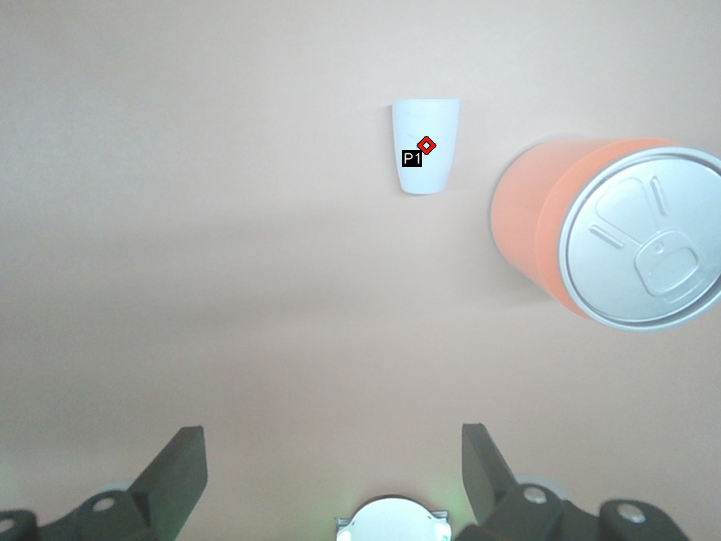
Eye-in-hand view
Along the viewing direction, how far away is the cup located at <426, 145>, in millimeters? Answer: 495 millimeters
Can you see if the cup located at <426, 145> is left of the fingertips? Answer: no
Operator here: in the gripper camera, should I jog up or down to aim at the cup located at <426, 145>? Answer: up
